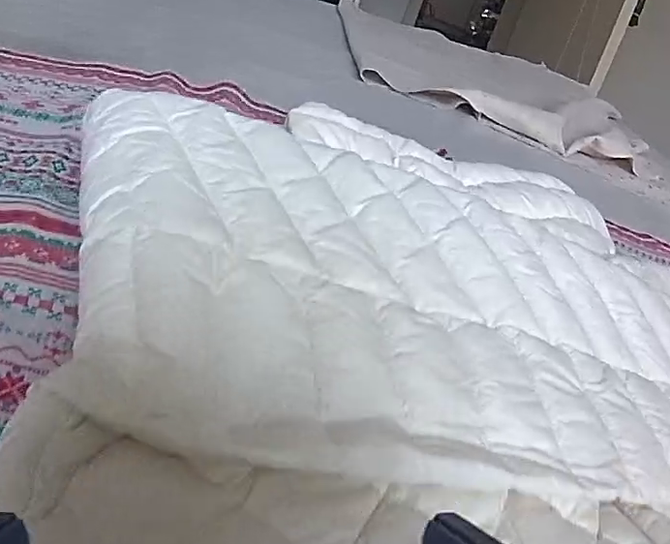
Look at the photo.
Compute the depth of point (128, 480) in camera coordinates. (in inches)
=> About 8.1 inches from the camera.
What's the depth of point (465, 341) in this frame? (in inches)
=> Its depth is about 11.4 inches.
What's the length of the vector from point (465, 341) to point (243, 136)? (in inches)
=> approx 5.6 inches
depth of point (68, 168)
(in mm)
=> The camera is 398 millimetres from point (68, 168).
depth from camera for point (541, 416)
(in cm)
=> Point (541, 416) sits about 27.4 centimetres away.
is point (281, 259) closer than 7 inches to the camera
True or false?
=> False.
